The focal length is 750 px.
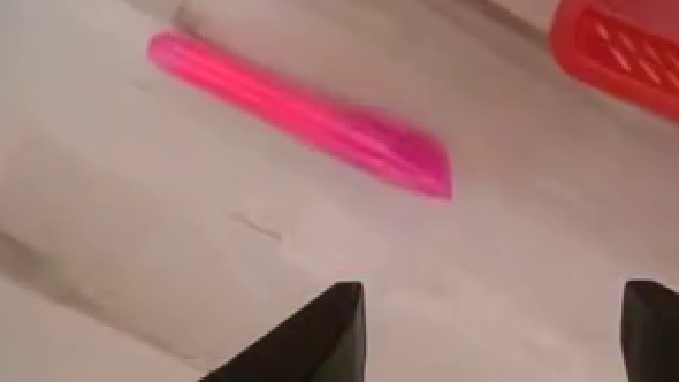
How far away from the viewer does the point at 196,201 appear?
223 millimetres

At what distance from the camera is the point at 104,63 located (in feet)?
0.697

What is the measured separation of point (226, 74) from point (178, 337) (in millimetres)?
86

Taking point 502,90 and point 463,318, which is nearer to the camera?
point 502,90

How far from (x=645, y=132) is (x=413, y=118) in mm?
66

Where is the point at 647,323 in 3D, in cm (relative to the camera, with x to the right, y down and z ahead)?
(3.9, 1.7, 9.1)

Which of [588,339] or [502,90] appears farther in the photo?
[588,339]

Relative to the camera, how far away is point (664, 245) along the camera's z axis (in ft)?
0.697

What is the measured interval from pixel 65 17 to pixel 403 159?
0.323 feet

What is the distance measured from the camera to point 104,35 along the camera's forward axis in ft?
0.689

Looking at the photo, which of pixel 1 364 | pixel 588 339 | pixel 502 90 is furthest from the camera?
pixel 1 364

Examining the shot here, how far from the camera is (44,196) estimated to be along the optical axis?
227 mm

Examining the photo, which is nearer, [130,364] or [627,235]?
[627,235]

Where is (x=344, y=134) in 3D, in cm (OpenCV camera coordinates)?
(0.2, -1.5, 20.7)

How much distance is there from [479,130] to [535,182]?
0.074 ft

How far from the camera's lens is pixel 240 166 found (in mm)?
218

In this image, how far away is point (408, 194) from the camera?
0.216m

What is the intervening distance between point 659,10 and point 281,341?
0.501 feet

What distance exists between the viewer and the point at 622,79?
142 mm

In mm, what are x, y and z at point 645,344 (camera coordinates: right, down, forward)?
(39, 20, 92)

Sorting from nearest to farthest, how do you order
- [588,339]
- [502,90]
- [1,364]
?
[502,90] < [588,339] < [1,364]

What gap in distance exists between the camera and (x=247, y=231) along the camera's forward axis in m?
0.224
